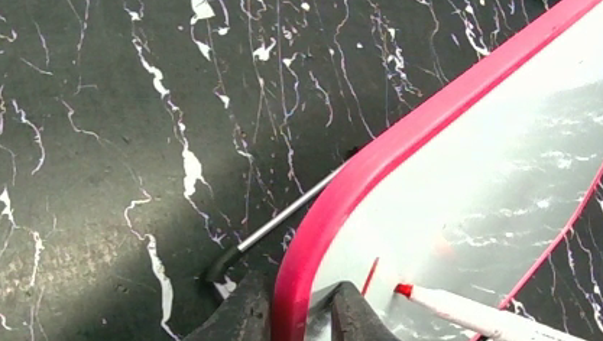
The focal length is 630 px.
<question>Out of the spot at pixel (135, 195) and the spot at pixel (256, 67), which is closer in?</question>
<answer>the spot at pixel (135, 195)</answer>
<question>Could you estimate how far the spot at pixel (213, 70) is from the camera?</question>
<answer>approx. 39.4 centimetres</answer>
<question>how far away is the spot at pixel (310, 64) from the camera in this shot</question>
<answer>approx. 43.4 centimetres</answer>
<question>Which is at a greater distance from the camera, the spot at pixel (100, 321) or the spot at pixel (236, 143)?</question>
<answer>the spot at pixel (236, 143)</answer>
